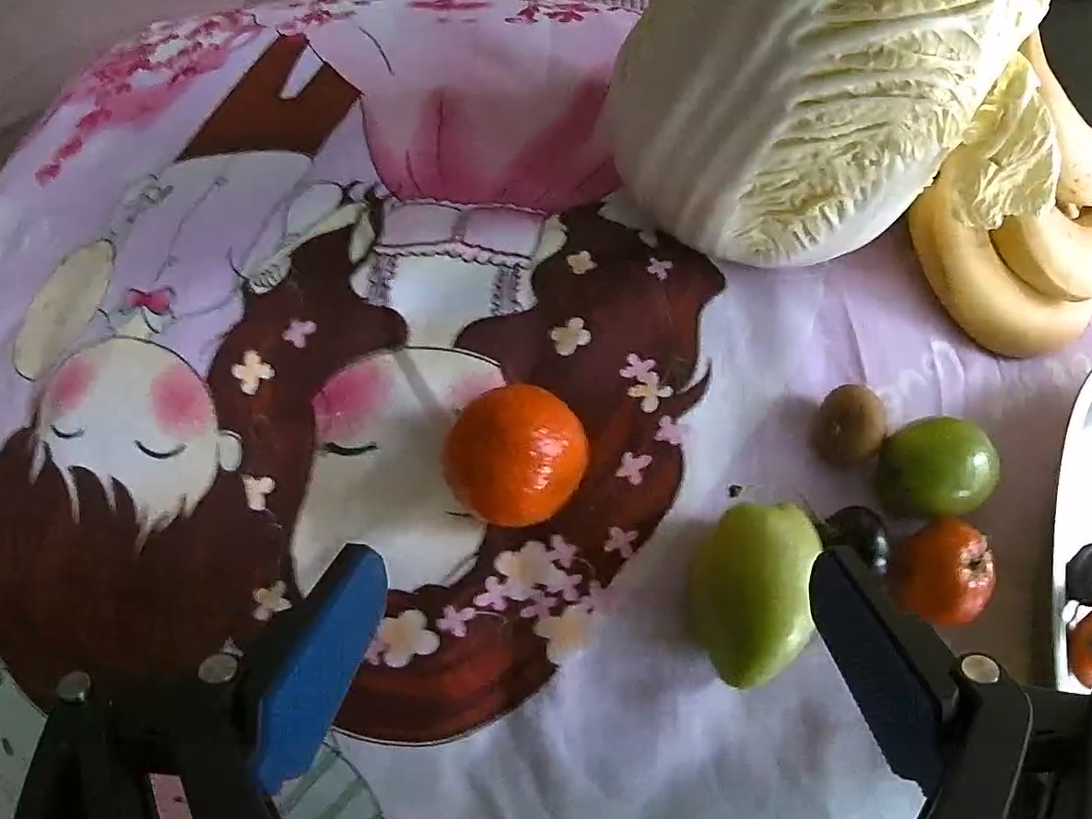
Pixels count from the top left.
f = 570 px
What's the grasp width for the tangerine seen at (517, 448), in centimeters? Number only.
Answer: 3.8
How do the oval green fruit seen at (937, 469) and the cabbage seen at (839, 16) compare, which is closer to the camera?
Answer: cabbage
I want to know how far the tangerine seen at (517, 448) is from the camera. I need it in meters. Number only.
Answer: 0.146
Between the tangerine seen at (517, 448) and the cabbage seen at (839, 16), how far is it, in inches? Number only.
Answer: 5.4
